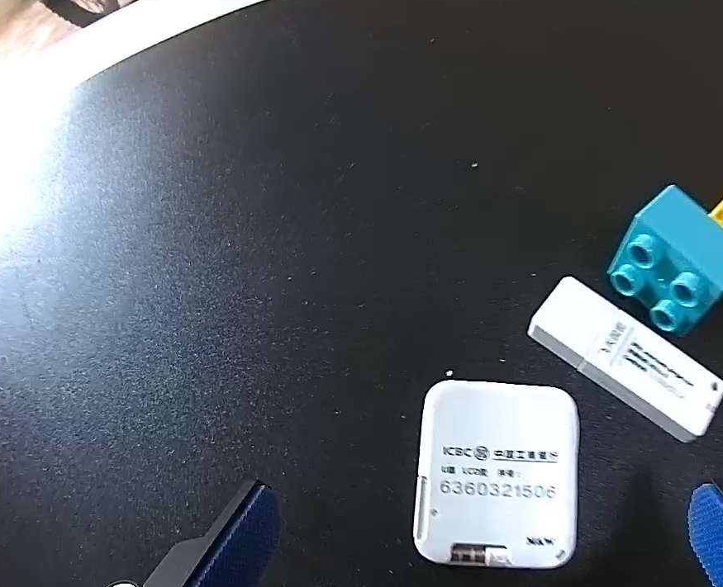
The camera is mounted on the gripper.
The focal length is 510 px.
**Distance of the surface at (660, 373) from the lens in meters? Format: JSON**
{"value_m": 0.117}

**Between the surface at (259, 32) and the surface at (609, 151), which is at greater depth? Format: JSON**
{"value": "surface at (259, 32)"}

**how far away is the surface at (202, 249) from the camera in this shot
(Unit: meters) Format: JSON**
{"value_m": 0.176}

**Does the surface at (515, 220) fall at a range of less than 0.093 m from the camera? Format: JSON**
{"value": false}

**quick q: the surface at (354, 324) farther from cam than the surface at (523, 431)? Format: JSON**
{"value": true}

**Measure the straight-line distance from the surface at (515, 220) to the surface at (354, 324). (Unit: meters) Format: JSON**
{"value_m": 0.062}

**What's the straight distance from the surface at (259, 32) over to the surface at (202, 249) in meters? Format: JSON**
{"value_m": 0.142}

